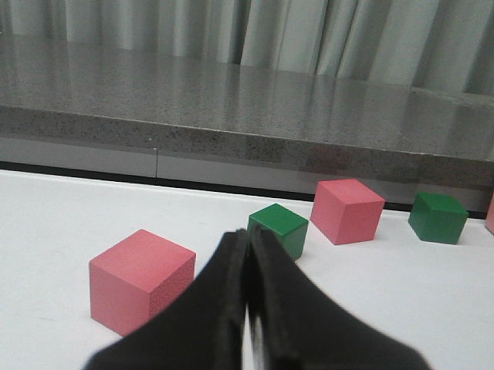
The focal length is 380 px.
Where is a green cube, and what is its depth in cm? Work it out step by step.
Location: (289, 227)
Edges: (254, 213), (303, 241)
Size in the image = sqrt((303 - 254)^2 + (241 - 213)^2) = 56 px
Real size: about 6.3 cm
Depth = focal length * real size / size in the image = 380 * 6.3 / 56 = 42.8 cm
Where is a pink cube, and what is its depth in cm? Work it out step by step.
Location: (144, 271)
Edges: (91, 311), (179, 246)
Size in the image = sqrt((179 - 91)^2 + (311 - 246)^2) = 109 px
Real size: about 8.8 cm
Depth = focal length * real size / size in the image = 380 * 8.8 / 109 = 30.7 cm
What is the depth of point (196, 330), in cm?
6.1
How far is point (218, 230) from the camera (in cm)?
46.9
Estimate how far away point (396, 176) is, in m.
0.543
